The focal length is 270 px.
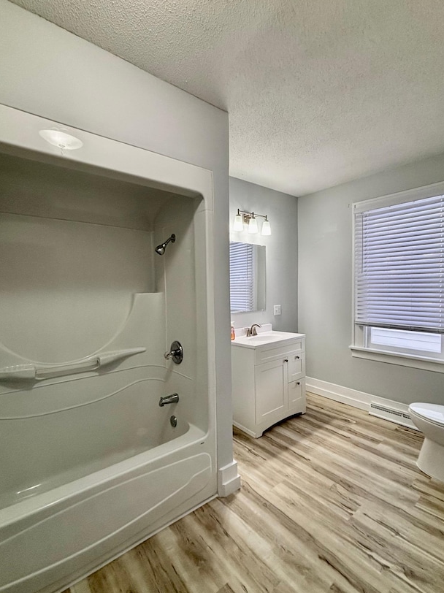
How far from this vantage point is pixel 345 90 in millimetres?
1614

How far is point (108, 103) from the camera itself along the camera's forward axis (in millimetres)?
1299

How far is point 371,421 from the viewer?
2658mm

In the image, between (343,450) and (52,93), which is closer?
(52,93)

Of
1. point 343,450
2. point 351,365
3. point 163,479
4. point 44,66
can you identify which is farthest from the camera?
point 351,365

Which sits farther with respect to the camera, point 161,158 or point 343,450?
point 343,450

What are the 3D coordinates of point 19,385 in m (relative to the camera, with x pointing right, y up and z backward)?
(-1.16, -0.51, -1.54)

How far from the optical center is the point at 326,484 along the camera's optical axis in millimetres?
1808

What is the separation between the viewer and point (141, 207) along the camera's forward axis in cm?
203

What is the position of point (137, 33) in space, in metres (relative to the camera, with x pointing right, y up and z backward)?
(-0.38, 1.17, -1.23)

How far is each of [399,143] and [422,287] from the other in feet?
4.07

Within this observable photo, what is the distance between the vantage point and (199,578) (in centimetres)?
121

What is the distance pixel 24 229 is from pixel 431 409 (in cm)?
303

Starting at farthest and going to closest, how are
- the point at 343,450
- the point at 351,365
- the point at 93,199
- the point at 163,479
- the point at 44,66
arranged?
the point at 351,365 → the point at 343,450 → the point at 93,199 → the point at 163,479 → the point at 44,66

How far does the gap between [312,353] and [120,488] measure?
8.77 feet

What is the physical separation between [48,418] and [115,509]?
71 centimetres

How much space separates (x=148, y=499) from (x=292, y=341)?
5.81 feet

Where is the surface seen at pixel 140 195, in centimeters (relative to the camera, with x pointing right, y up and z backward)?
(-59, 72, -196)

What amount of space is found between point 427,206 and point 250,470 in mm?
2678

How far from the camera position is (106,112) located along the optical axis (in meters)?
1.29

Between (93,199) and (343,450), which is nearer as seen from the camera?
(93,199)

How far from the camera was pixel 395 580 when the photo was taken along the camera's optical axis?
121 centimetres

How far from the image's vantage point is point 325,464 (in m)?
2.02
